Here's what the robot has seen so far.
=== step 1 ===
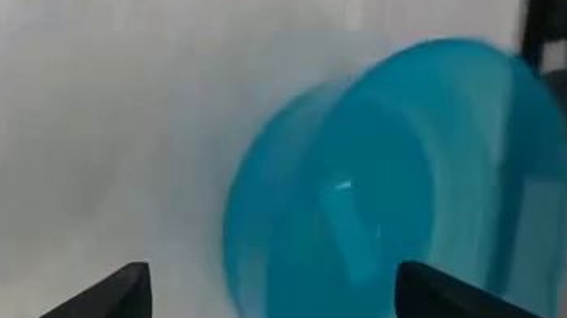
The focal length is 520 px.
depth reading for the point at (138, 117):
178 mm.
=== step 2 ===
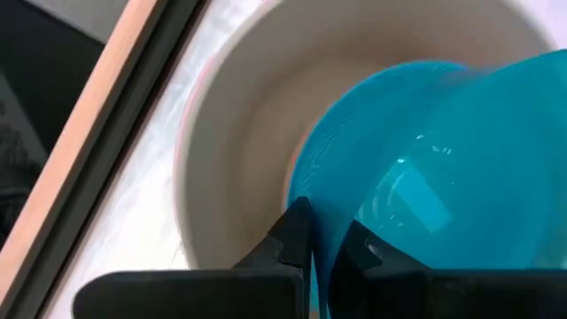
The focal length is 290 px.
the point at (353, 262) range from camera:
63 mm.
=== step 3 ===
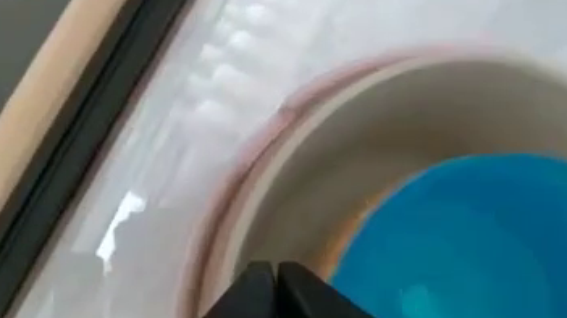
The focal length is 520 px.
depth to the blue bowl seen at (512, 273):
165 mm.
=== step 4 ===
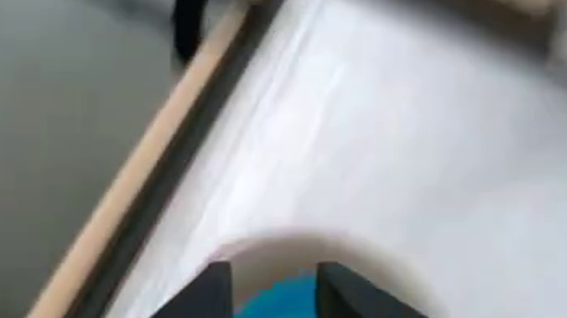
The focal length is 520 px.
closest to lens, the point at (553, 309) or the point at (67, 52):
The point at (553, 309).
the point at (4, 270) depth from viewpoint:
1063 mm.
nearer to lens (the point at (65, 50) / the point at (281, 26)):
The point at (281, 26).
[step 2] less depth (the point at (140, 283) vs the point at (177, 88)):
The point at (140, 283).
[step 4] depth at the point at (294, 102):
449 mm.
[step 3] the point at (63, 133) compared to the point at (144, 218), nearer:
The point at (63, 133).
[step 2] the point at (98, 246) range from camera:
209 mm.
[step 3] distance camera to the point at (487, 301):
163 mm.
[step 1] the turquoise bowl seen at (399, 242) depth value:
208 mm.
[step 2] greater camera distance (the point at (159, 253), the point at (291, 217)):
The point at (159, 253).
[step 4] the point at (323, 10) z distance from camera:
499 mm.
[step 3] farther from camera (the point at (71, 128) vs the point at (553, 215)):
The point at (71, 128).
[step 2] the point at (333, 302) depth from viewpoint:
79 mm.
